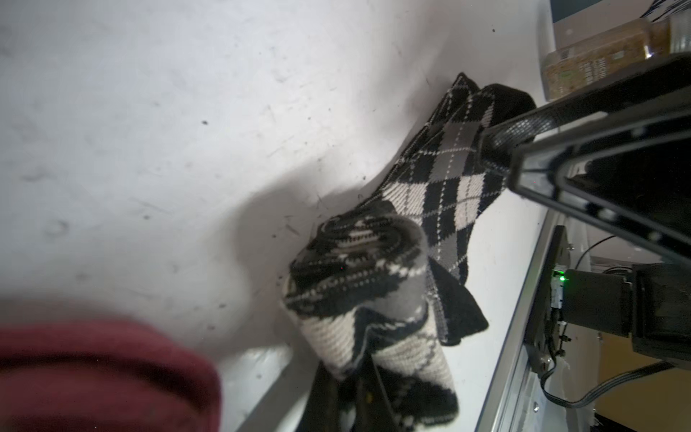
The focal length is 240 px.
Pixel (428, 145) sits 12.8 cm from the camera.
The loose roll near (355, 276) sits 6.2 cm from the camera.
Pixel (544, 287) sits 28.6 cm from the camera.
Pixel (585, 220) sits 8.6 cm from the camera.
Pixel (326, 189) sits 9.9 cm from the camera.
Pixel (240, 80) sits 7.7 cm from the camera.
